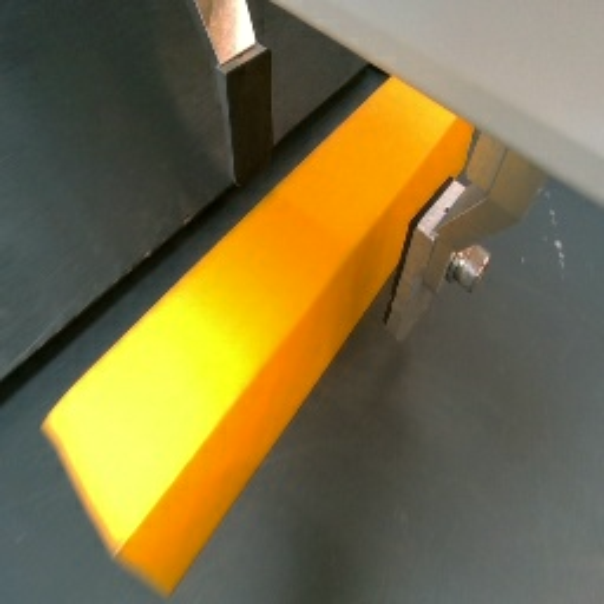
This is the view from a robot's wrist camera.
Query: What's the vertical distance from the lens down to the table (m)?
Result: It's 0.12 m up.
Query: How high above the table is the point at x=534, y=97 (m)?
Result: It's 0.09 m up.
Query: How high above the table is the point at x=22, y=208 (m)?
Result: It's 0.04 m up.
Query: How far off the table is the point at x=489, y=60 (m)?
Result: Its height is 0.09 m.
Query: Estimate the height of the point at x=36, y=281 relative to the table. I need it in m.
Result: It's 0.02 m up.
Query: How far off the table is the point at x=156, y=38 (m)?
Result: Its height is 0.05 m.
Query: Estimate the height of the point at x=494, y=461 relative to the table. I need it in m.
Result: It's 0.00 m up.
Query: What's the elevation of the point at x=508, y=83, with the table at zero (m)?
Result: Its height is 0.09 m.
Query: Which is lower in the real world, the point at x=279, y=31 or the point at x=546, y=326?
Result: It's the point at x=546, y=326.
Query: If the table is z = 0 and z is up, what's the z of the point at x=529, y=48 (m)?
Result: It's 0.10 m up.
